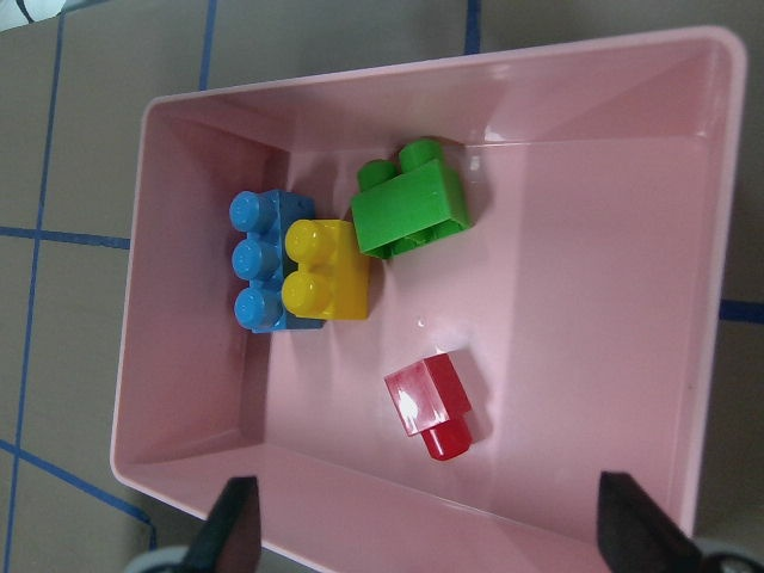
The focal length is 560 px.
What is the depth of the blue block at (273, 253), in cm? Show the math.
Physical size ≈ 9.3 cm
Opposite edges: (269, 192), (279, 330)
Size in pixels = sqrt((279 - 269)^2 + (330 - 192)^2) = 138 px
Depth = focal length * physical size / size in pixels = 560 * 9.3 / 138 = 37.7 cm
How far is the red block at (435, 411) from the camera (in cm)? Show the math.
Physical size ≈ 5.8 cm
Opposite edges: (414, 363), (455, 456)
Size in pixels = sqrt((455 - 414)^2 + (456 - 363)^2) = 102 px
Depth = focal length * physical size / size in pixels = 560 * 5.8 / 102 = 31.8 cm
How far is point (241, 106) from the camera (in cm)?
33.0
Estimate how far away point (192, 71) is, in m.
0.484
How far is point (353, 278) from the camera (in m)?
0.359
